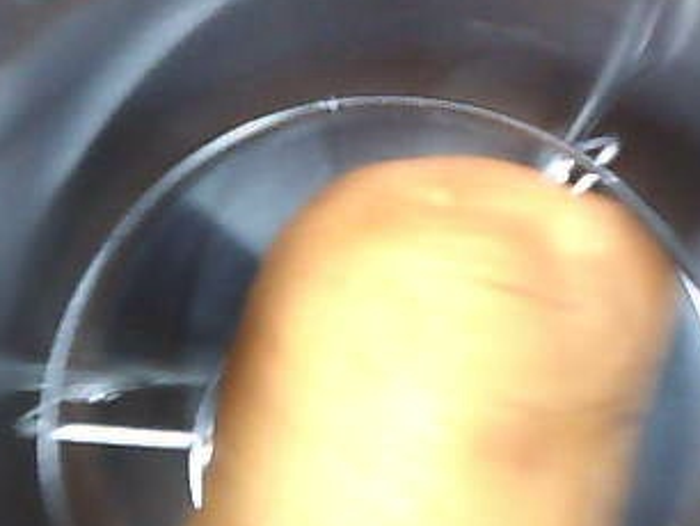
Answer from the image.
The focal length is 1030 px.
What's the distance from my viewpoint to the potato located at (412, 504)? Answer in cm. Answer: I'd estimate 11.6 cm.
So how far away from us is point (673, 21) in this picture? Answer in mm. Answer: It's about 119 mm away.
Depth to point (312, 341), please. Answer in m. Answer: Estimated at 0.120 m.
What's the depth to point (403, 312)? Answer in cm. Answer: About 11.7 cm from the camera.
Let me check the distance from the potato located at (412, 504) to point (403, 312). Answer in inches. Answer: Roughly 0.9 in.
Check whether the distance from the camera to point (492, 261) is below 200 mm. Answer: Yes
